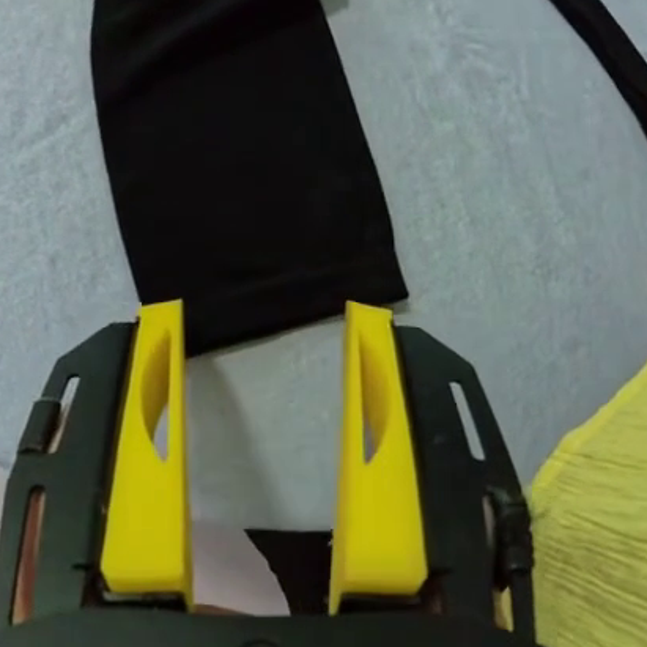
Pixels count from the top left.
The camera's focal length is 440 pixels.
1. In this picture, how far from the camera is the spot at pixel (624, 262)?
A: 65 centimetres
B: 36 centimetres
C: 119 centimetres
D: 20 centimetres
B
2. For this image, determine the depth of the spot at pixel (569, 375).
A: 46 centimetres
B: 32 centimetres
B
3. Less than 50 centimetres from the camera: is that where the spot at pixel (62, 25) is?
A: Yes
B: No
A
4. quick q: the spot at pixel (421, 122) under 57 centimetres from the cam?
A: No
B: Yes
B
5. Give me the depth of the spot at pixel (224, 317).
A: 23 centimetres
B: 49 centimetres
A
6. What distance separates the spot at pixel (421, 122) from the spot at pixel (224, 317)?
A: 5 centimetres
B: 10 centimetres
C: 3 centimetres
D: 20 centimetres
D
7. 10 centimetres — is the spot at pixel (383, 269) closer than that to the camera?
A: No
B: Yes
A
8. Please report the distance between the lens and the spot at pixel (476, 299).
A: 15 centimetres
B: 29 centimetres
B
